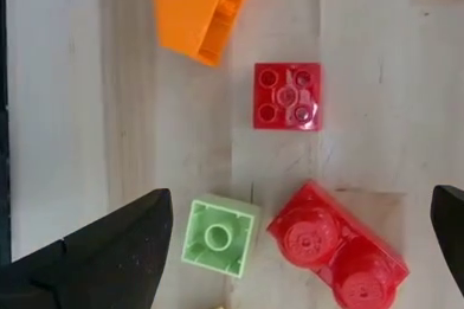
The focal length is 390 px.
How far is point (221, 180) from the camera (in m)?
0.208
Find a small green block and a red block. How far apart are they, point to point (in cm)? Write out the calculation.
Small green block: at (223, 217), depth ≈ 18.8 cm
Red block: at (330, 245), depth ≈ 16.7 cm
Offset across the image ≈ 5.0 cm
Depth offset = 18.8 - 16.7 = 2.1 cm
Straight-line distance = √(offset across the image² + depth offset²) = √(5.0² + 2.1²) = 5.4 cm
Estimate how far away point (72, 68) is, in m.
0.221
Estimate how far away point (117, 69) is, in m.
0.216
